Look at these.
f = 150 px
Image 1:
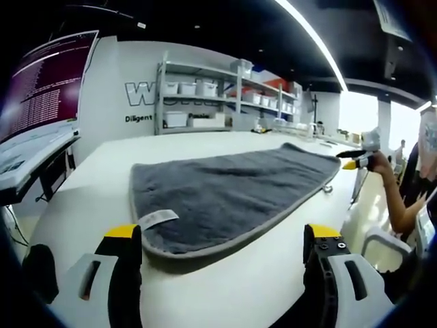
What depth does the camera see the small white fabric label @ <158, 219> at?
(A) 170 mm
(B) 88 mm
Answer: (A) 170 mm
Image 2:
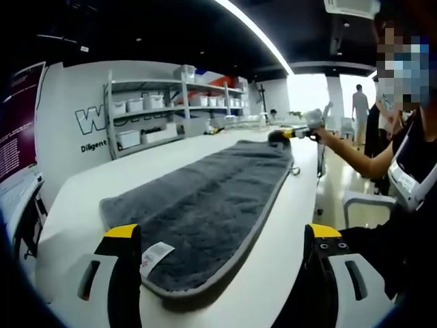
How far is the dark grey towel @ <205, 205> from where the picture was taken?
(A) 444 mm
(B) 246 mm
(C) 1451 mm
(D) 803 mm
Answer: (B) 246 mm
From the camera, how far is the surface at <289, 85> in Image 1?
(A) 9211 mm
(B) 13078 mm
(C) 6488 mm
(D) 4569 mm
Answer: (D) 4569 mm
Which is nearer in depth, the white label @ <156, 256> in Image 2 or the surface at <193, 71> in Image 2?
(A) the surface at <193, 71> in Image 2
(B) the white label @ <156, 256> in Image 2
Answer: (B) the white label @ <156, 256> in Image 2
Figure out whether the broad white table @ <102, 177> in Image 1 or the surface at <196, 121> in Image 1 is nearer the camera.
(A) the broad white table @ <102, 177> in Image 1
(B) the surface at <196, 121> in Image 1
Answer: (A) the broad white table @ <102, 177> in Image 1
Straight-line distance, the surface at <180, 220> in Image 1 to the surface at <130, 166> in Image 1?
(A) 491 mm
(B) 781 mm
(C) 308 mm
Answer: (C) 308 mm
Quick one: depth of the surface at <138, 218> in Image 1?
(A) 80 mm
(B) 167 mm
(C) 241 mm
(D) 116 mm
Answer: (B) 167 mm
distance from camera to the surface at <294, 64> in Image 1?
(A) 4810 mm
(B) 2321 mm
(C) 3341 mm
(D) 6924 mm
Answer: (C) 3341 mm
